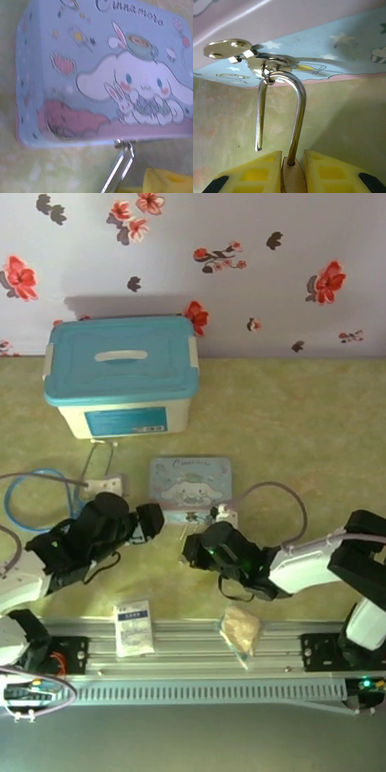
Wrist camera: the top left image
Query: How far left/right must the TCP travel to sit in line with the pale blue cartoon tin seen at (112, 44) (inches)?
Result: right by 1.3 inches
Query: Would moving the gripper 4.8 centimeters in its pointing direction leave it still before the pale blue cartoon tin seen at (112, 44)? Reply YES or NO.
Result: YES
